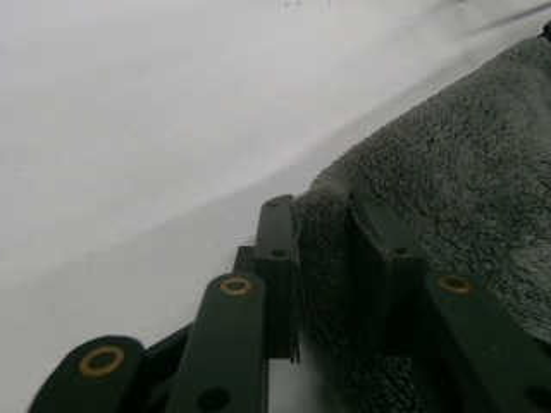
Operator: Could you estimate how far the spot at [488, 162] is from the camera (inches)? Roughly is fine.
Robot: It's about 4 in away.
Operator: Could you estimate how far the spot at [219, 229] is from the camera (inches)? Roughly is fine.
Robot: It's about 4 in away.
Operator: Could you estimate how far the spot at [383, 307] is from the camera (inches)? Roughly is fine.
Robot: It's about 3 in away.
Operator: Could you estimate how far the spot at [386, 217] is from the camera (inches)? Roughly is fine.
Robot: It's about 3 in away.
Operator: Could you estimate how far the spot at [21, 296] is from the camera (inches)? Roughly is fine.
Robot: It's about 4 in away.
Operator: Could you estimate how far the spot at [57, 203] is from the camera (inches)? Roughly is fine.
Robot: It's about 4 in away.
